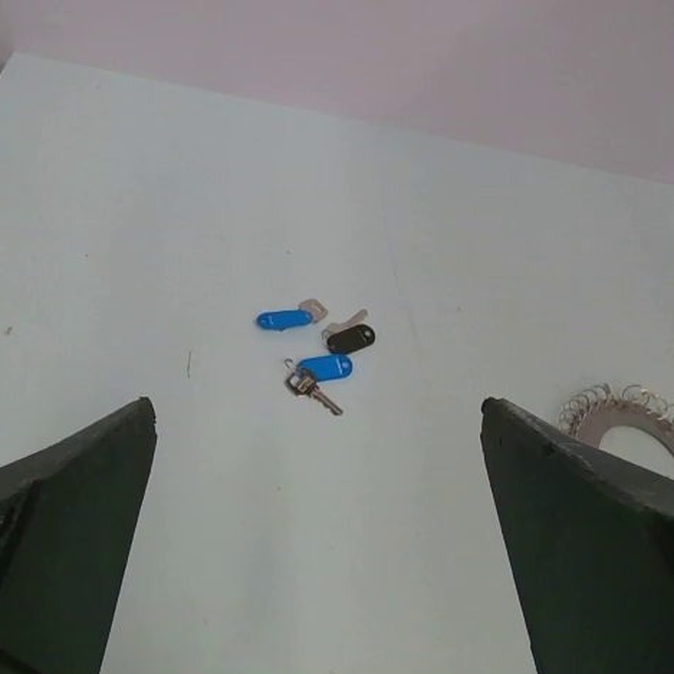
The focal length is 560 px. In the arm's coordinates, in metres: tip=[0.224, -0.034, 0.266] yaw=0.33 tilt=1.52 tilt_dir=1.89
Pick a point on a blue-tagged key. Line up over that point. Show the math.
Blue-tagged key: at (328, 367)
Where the gripper would land: (233, 614)
Error right in the image ≈ 0.060 m
Error up in the image ≈ 0.192 m
Image right, in the arm's axes = (cos(yaw), sin(yaw)) = (cos(0.33), sin(0.33)) = (0.946, 0.324)
Image up, in the arm's axes = (-sin(yaw), cos(yaw)) = (-0.324, 0.946)
Move = error right · image right + error up · image up = 0.060 · (0.946, 0.324) + 0.192 · (-0.324, 0.946) = (-0.005, 0.201) m
New position = tip + move = (0.224, -0.034) + (-0.005, 0.201) = (0.219, 0.167) m
Distance to move = √((-0.005)² + 0.201²) = 0.201 m
Lined up already (within 0.02 m)? 0.201 ≥ 0.02, so no
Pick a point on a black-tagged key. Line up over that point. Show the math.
Black-tagged key: at (354, 338)
Where the gripper would land: (233, 614)
Error right in the image ≈ 0.084 m
Error up in the image ≈ 0.226 m
Image right, in the arm's axes = (cos(yaw), sin(yaw)) = (cos(0.33), sin(0.33)) = (0.946, 0.324)
Image up, in the arm's axes = (-sin(yaw), cos(yaw)) = (-0.324, 0.946)
Move = error right · image right + error up · image up = 0.084 · (0.946, 0.324) + 0.226 · (-0.324, 0.946) = (0.006, 0.241) m
New position = tip + move = (0.224, -0.034) + (0.006, 0.241) = (0.230, 0.207) m
Distance to move = √(0.006² + 0.241²) = 0.241 m
Lined up already (within 0.02 m)? 0.241 ≥ 0.02, so no
